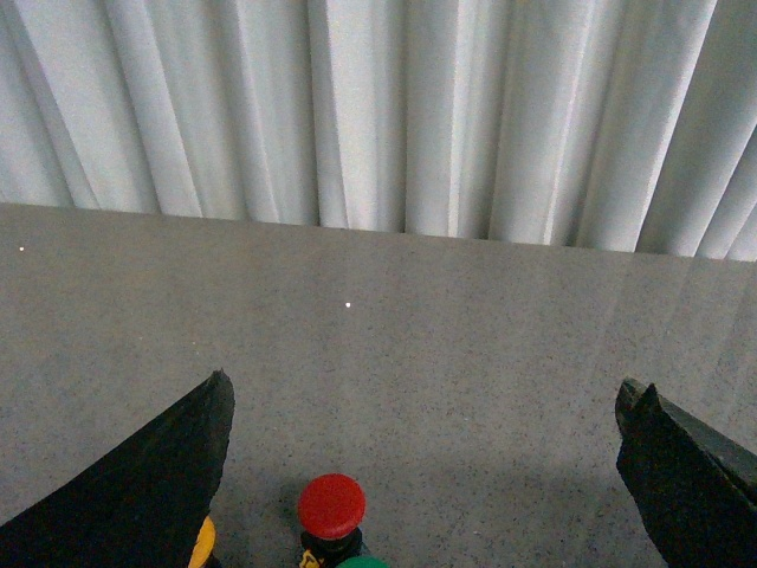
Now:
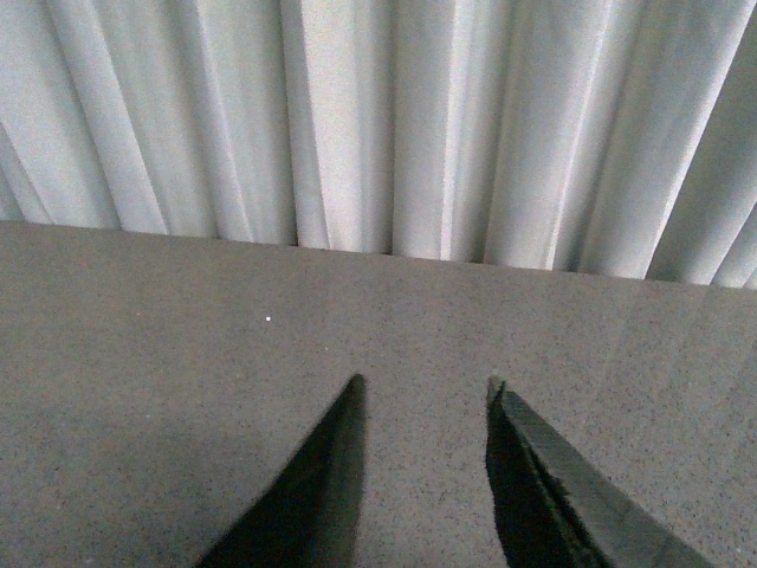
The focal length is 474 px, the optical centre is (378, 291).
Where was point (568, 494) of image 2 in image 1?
on the gripper
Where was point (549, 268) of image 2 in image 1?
[548, 242]
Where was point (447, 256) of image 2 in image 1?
[455, 232]
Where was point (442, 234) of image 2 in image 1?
[450, 212]
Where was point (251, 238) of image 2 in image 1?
[277, 219]
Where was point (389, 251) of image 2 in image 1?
[402, 228]
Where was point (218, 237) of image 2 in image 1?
[248, 219]
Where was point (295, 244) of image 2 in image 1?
[317, 224]
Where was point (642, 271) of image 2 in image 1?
[633, 243]
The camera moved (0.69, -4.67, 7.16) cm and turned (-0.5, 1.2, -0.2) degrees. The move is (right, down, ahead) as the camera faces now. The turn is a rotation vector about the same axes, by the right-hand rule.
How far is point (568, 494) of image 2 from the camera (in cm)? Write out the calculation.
Same point in image 1: it moves with the camera, so can't triangulate
Depth ≈ 6.6 cm
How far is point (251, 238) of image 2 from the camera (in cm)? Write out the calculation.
Same point in image 1: (277, 219)
Lens distortion: small
With the camera's turn undone = (277, 219) rotated by (0.5, -1.2, 0.2) degrees = (267, 214)
Shift in y = 214 - 238 = -24 px
Pixels from centre = 214 - 291 = -77 px
Depth = (focal length × move down - pixels from centre × move ahead) / shift = (474 × (-4.67) - (-77) × 7.16) / (-24) = (-2213.58 - (-551.32)) / (-24) = -1662.26 / (-24) = 69.3 cm
